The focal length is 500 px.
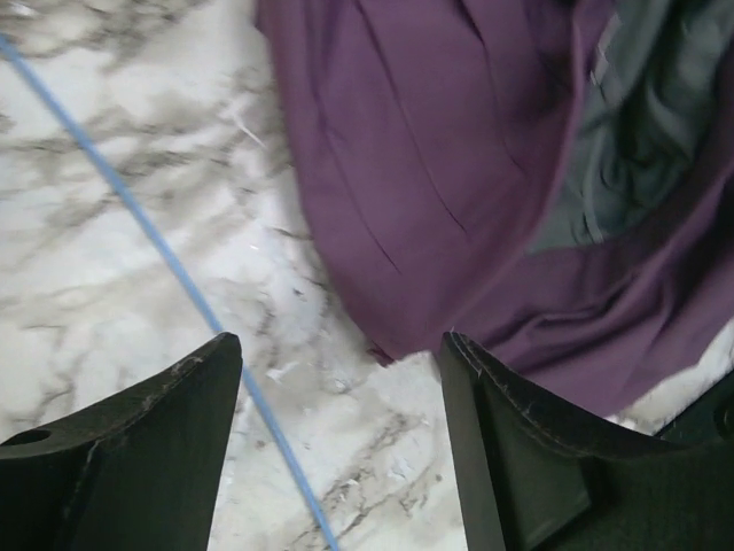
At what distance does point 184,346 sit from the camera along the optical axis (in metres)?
0.259

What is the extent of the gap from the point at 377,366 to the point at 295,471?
74 millimetres

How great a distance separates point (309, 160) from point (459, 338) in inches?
5.83

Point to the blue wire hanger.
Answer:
(163, 247)

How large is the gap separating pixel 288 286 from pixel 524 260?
0.135 m

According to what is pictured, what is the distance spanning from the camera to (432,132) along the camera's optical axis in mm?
268

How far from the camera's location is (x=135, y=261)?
0.837 ft

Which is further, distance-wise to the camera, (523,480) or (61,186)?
(61,186)

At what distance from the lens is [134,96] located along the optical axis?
0.260 m

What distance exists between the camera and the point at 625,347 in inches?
11.35

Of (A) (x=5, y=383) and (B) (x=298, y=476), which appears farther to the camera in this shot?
(B) (x=298, y=476)

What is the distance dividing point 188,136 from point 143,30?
0.197 ft

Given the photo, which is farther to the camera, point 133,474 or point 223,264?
point 223,264

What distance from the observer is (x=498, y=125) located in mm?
275

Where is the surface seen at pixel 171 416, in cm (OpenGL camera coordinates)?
(-3.6, -2.6, -9.2)

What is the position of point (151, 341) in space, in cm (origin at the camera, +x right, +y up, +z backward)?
(-11.1, -3.4, -25.5)

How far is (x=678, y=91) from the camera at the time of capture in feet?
0.906

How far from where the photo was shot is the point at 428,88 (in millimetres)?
268
